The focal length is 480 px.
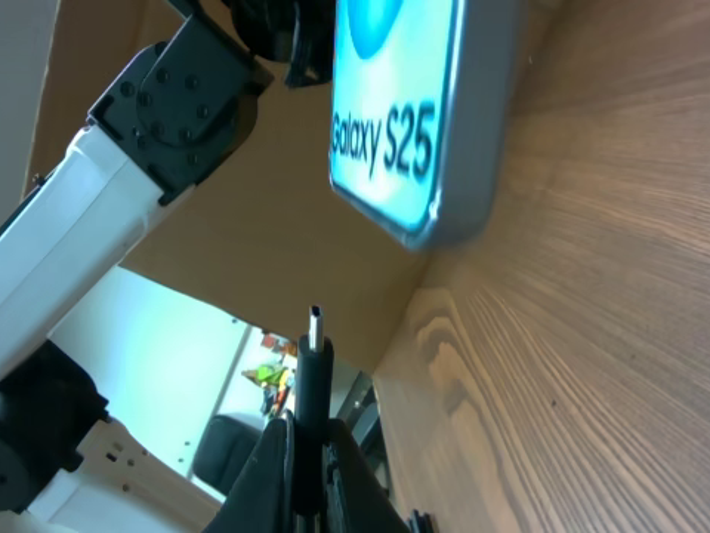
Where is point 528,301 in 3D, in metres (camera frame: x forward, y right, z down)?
(0.519, 0.180, 0.036)

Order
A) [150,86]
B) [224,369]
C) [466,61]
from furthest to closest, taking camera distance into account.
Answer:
[224,369], [150,86], [466,61]

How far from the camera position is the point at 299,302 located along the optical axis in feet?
2.835

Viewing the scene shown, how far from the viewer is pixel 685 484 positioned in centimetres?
29.0

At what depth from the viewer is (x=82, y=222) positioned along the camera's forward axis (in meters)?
0.245

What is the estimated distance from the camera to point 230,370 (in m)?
2.704

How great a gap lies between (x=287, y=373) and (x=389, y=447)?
5.915 feet

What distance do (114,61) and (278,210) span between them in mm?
331

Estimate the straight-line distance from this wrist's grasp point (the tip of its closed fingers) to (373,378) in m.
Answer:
0.851

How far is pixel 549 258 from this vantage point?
51.5 centimetres

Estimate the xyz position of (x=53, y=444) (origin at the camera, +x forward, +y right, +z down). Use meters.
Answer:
(0.294, -0.196, 0.116)

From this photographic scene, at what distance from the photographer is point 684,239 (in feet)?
1.179

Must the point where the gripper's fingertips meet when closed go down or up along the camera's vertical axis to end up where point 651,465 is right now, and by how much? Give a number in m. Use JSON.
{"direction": "down", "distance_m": 0.089}

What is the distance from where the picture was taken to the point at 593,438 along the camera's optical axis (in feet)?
1.194

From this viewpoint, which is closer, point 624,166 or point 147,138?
point 147,138

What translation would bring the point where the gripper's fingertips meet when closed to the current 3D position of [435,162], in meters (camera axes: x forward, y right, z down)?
(-0.038, 0.018, -0.047)

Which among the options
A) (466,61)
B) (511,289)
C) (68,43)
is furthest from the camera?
(68,43)

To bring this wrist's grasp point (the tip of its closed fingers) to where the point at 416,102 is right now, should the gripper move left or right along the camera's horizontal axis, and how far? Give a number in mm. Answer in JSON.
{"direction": "right", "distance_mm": 17}

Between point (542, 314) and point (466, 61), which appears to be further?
point (542, 314)

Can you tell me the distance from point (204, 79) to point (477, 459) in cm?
43.6

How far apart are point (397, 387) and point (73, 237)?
618mm

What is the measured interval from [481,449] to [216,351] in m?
2.383

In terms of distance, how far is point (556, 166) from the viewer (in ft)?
1.885

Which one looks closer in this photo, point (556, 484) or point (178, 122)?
point (178, 122)

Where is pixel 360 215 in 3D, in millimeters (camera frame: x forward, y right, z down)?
(825, 7, -87)

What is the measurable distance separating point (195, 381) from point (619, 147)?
265.3 centimetres

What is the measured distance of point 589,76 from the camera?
1.914 feet
